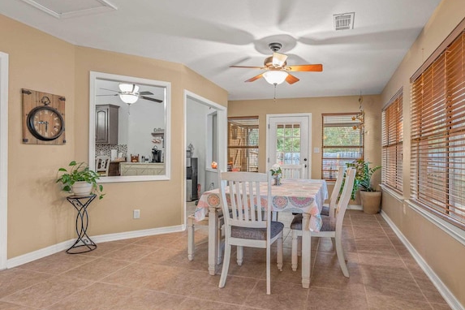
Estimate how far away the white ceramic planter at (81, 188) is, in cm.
313.3
